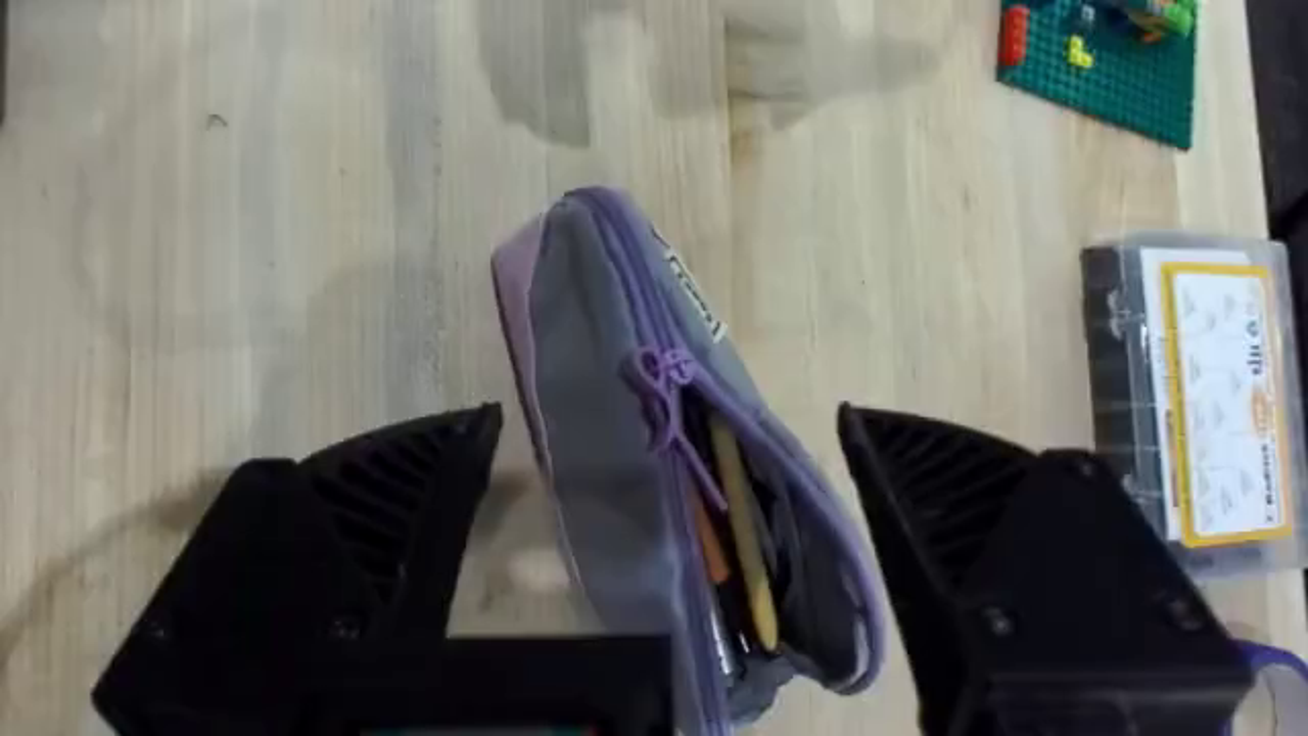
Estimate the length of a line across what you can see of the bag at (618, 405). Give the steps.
Real size: about 20.5 cm
Edge pixels: (511, 241), (794, 674)
Apparent size = sqrt((794 - 511)^2 + (674 - 241)^2) = 517 px
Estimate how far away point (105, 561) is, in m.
0.268
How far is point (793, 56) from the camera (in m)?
0.388
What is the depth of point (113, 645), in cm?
26.6
